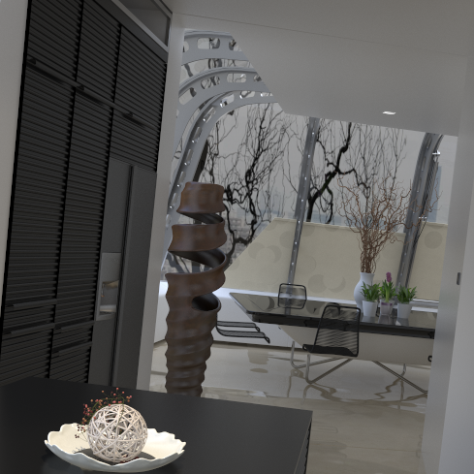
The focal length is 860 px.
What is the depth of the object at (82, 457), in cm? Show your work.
Edge pixels: (44, 443), (183, 453)
Actual size ≈ 33.8 cm
Size in pixels = √((183 − 44)² + (453 − 443)²) = 139 px
Depth = focal length × actual size ÷ size in pixels = 860 × 33.8 ÷ 139 = 209.1 cm
